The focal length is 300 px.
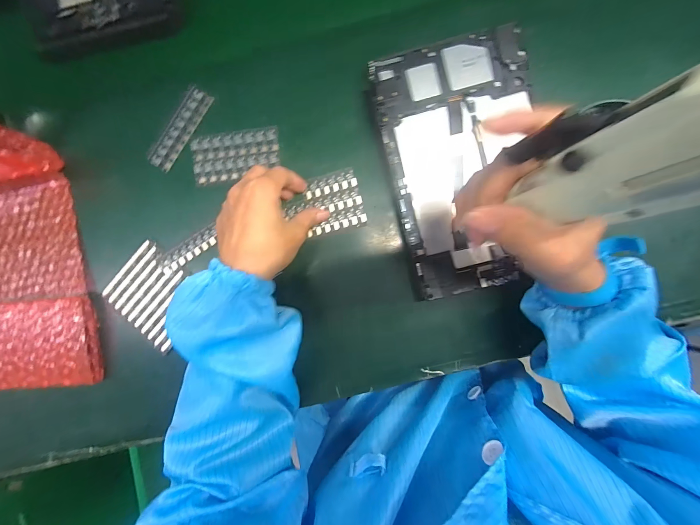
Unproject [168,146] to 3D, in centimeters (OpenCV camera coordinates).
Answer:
(-19.9, -12.7, 32.5)

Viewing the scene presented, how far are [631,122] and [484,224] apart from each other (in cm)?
6.5

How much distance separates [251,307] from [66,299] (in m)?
0.243

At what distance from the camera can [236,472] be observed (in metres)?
0.249

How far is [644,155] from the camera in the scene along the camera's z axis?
105 millimetres

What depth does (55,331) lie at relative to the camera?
0.316m

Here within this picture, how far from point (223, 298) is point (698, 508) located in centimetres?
36.1

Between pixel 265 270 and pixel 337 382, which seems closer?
pixel 265 270

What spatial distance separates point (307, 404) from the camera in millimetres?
317

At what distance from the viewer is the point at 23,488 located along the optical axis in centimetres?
54.3

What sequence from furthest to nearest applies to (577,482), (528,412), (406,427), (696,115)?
(406,427) → (528,412) → (577,482) → (696,115)

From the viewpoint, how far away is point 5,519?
0.518 metres

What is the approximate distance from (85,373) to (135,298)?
0.091 metres

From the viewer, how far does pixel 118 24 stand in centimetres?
30.6

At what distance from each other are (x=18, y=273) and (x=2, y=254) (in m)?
0.029

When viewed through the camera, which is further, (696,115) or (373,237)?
(373,237)

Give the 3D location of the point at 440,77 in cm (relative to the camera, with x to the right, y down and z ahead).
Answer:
(8.7, -17.9, 28.7)

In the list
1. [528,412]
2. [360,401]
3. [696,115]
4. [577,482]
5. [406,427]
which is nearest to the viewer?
[696,115]

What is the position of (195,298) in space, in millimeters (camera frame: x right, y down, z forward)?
(-124, 29, 238)

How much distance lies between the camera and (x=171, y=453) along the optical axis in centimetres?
25.1

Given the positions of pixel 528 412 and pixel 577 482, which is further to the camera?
pixel 528 412

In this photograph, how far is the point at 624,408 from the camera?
26.0 centimetres

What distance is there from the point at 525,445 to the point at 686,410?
122mm
